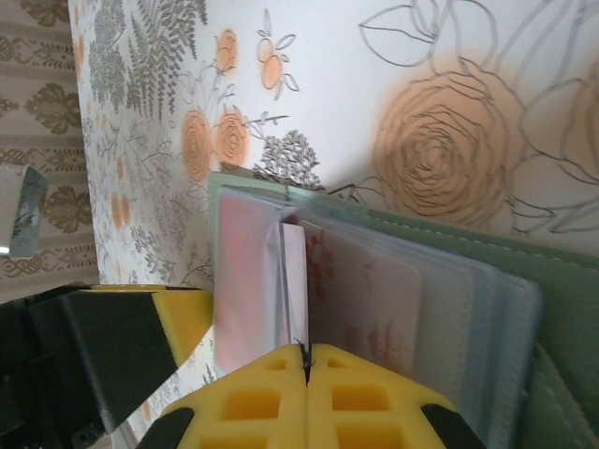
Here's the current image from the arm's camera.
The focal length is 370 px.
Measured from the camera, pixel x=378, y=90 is 10cm away.
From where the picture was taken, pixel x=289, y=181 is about 14cm away.
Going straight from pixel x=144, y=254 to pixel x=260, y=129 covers 20cm.
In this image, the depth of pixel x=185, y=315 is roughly 17cm.
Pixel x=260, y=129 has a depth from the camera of 15cm.
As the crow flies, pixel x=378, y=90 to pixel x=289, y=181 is 5cm.
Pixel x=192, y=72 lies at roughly 19cm from the camera.
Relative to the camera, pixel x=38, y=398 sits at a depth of 14cm.
